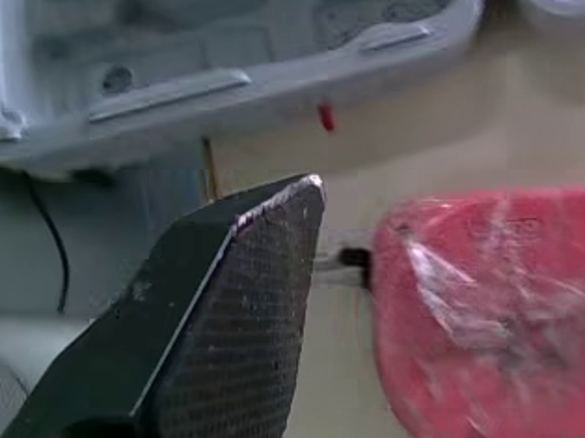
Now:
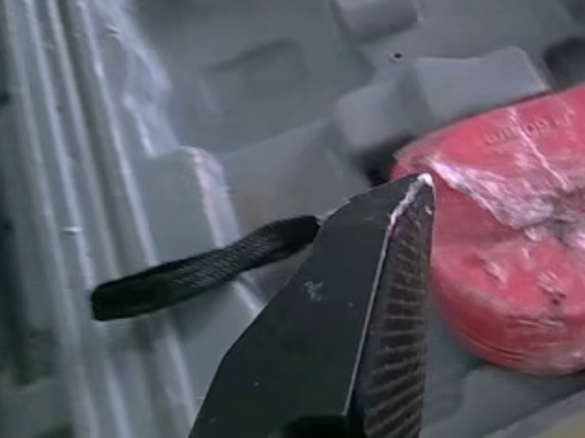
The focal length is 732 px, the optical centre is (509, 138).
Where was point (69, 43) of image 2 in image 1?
out of view
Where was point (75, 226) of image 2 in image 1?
out of view
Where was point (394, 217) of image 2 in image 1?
on the gripper
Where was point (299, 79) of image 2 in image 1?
out of view
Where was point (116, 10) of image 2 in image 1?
out of view
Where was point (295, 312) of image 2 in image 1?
on the gripper
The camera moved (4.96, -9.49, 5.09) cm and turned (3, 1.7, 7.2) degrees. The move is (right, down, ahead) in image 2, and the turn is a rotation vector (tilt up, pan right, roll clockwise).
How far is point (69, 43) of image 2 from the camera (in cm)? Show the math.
Match in image 1: out of view, so can't triangulate
Depth ≈ 17.2 cm
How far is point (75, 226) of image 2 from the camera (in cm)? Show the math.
Match in image 1: out of view, so can't triangulate
Depth ≈ 15.1 cm
